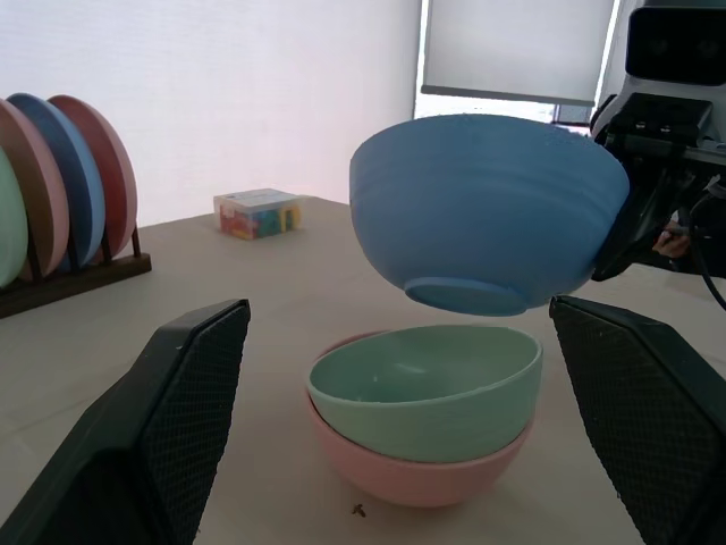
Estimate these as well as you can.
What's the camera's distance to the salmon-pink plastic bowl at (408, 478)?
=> 20.5 centimetres
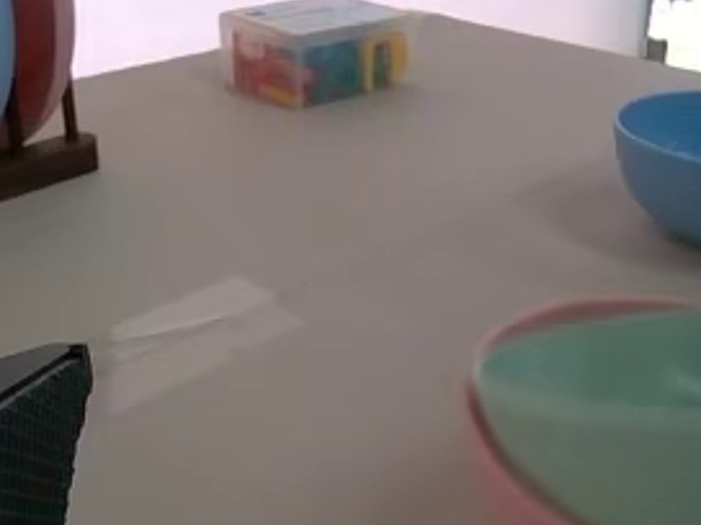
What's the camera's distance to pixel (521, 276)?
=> 48.3 centimetres
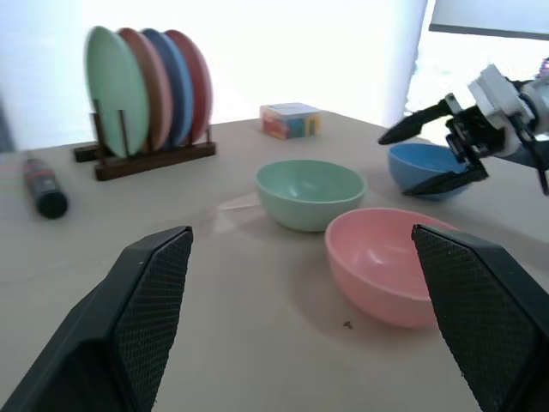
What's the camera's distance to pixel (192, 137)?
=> 60.7 centimetres
